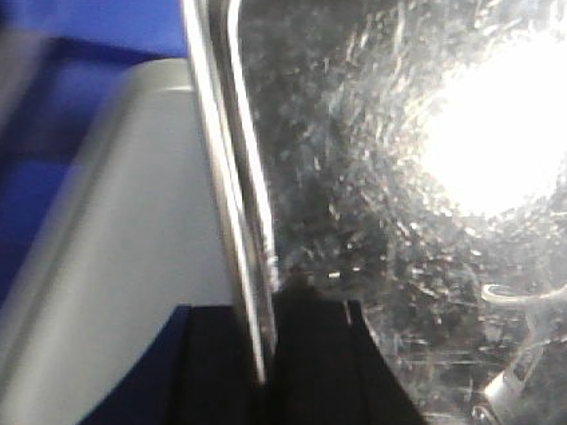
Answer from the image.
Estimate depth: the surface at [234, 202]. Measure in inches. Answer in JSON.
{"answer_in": 5.1}
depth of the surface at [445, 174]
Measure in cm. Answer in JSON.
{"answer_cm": 14.2}
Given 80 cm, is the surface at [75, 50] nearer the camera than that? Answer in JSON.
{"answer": true}
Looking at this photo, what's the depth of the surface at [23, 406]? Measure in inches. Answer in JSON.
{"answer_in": 10.6}
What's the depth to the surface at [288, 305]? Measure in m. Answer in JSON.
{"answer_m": 0.112}
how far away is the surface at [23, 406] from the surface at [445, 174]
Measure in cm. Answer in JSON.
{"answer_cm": 20.6}
